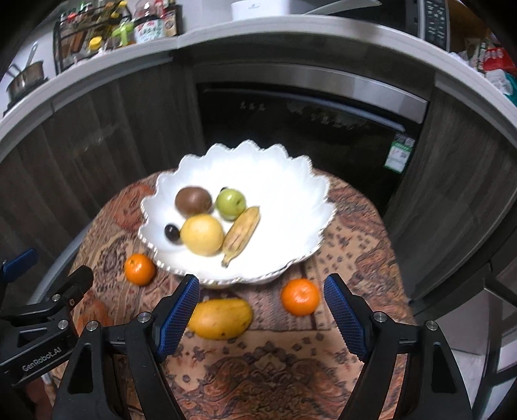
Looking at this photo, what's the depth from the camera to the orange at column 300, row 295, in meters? The orange at column 300, row 295 sits about 0.212 meters away.
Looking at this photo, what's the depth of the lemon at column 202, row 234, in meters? The lemon at column 202, row 234 sits about 0.248 meters away.
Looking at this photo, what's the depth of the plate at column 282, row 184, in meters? The plate at column 282, row 184 sits about 0.350 meters away.
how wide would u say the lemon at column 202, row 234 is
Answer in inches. Something like 2.3 inches.
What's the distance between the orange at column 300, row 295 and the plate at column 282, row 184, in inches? Somewhere around 8.0 inches.
